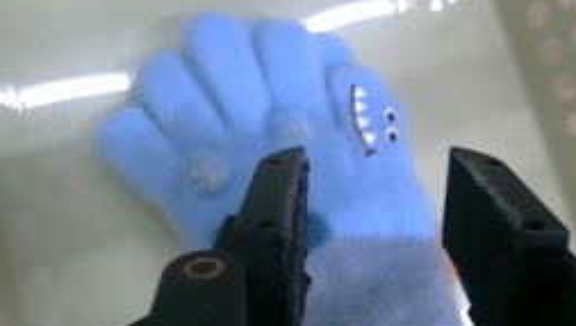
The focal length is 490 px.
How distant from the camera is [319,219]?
14.7 centimetres

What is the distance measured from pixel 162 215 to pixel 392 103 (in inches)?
3.33

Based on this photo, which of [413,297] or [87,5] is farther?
[87,5]

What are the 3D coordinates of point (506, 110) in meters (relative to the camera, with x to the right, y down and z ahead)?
(0.091, -0.022, 0.197)

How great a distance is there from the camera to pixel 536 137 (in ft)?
0.64

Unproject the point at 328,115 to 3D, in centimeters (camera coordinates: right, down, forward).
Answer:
(1.4, -1.5, 15.8)

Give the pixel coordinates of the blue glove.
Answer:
(308, 169)

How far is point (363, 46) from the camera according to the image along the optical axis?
0.616ft

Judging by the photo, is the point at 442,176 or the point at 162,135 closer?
the point at 162,135

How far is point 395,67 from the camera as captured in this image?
0.19m

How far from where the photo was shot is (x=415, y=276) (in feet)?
0.48

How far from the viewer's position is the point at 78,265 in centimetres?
15.6

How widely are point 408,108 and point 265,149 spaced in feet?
0.22

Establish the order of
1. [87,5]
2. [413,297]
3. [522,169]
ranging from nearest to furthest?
[413,297] → [87,5] → [522,169]

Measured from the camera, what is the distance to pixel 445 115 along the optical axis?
191 millimetres

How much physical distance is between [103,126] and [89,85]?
1.6cm

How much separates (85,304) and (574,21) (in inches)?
7.39

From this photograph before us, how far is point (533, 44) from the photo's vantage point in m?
0.18
